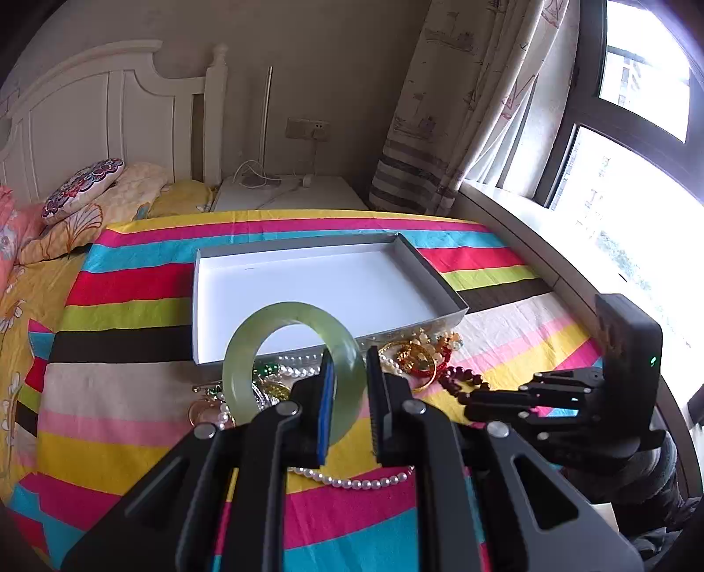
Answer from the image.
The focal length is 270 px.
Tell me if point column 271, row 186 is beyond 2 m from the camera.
no
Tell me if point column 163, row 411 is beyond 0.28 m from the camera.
no
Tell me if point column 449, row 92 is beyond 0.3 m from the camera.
yes
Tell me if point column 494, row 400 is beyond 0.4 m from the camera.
no
